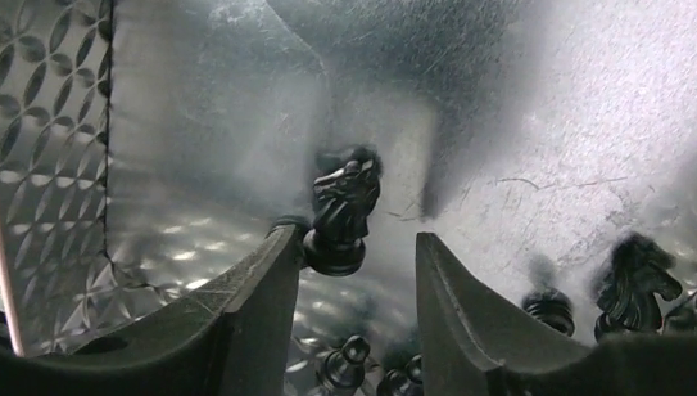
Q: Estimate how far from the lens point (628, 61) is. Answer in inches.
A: I'd estimate 4.5 in.
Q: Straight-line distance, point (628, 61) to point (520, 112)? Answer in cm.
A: Straight line: 2.6 cm.
